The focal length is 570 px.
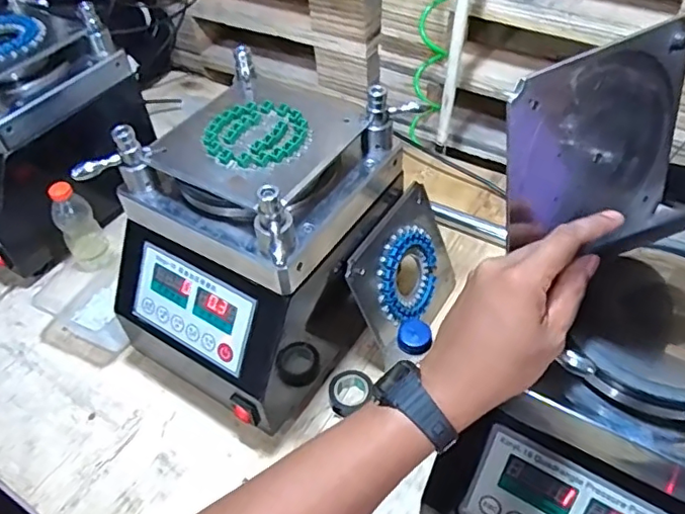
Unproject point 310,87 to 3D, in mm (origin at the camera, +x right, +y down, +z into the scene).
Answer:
(-71, -370, 1254)

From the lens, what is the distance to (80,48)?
0.779m

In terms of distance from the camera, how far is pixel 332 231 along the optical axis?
0.557m

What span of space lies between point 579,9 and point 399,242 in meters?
0.483

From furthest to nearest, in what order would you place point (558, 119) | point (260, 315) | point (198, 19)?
point (198, 19), point (260, 315), point (558, 119)

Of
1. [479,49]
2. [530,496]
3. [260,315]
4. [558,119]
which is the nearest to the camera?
[558,119]

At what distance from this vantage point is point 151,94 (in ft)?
3.876

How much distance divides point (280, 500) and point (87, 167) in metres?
0.376

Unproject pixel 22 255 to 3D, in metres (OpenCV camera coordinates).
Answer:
(-0.465, -0.002, 0.836)

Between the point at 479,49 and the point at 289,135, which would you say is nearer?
the point at 289,135

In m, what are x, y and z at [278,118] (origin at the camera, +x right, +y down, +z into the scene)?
(-0.066, -0.143, 0.594)

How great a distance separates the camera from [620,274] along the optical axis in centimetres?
44.8

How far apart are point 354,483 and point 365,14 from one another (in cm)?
89.7

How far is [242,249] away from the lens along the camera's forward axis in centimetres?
51.6

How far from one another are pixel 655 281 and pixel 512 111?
0.186 metres

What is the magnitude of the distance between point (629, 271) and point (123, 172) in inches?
18.21

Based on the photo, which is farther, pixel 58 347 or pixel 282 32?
pixel 282 32

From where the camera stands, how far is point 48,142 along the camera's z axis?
77.2cm

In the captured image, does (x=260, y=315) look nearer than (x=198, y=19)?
Yes

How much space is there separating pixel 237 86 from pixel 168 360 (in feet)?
1.146

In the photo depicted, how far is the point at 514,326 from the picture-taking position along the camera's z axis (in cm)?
35.1

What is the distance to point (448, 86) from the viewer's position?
2.995 ft

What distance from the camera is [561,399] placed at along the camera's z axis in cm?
43.4
